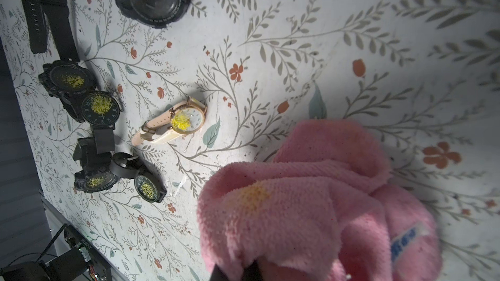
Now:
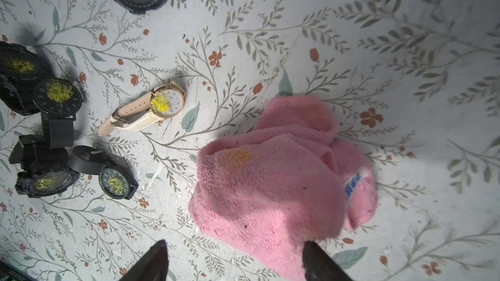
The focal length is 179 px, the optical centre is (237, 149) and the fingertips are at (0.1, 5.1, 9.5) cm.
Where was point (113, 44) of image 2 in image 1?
[141, 58]
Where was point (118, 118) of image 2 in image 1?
[147, 130]
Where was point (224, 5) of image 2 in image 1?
[247, 10]
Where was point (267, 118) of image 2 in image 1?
[292, 145]
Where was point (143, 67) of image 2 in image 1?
[167, 80]
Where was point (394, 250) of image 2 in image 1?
out of view
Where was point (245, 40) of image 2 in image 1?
[269, 50]
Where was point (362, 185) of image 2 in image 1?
[418, 244]
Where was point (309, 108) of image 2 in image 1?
[348, 137]
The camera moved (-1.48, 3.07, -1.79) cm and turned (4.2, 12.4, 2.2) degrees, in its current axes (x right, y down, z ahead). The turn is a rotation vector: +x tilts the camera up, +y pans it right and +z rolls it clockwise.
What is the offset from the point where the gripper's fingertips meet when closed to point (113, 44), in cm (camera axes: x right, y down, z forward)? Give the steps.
Same point in image 1: (141, 58)
Lens distortion: small
Corrected for the turn = (141, 58) rotated by (-4.2, -12.4, -2.2) degrees = (85, 66)
Shift in x = 85 − 113 = -28 px
Pixels from centre = 85 − 237 = -152 px
Depth = (focal length × move right − pixels from centre × move ahead) ÷ shift = (179 × (-1.48) − (-152) × (-1.79)) ÷ (-28) = (-264.92 − 272.08) ÷ (-28) = -537 ÷ (-28) = 19.2 cm
Right of the camera ≈ -13.4 cm
Down from the camera ≈ -10.5 cm
Offset = (right, down, depth) − fingertips = (-13.4, -10.5, 19.2) − (0.1, 5.1, 9.5) = (-13.5, -15.6, 9.7) cm
Would closing now pinch that exact spot? no
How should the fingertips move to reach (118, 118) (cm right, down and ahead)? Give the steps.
Same point in image 1: (147, 130)
Lens distortion: small
Corrected for the turn = (147, 130) rotated by (-4.2, -12.4, -2.2) degrees = (92, 146)
Shift in y = 146 − 118 = 28 px
Pixels from centre = 146 − 149 = -3 px
Depth = (focal length × move down − pixels from centre × move ahead) ÷ shift = (179 × 3.07 − (-3) × (-1.79)) ÷ 28 = (549.53 − 5.37) ÷ 28 = 544.16 ÷ 28 = 19.4 cm
Right of the camera ≈ -12.9 cm
Down from the camera ≈ -3.2 cm
Offset = (right, down, depth) − fingertips = (-12.9, -3.2, 19.4) − (0.1, 5.1, 9.5) = (-13.0, -8.3, 9.9) cm
Would closing now pinch that exact spot? no
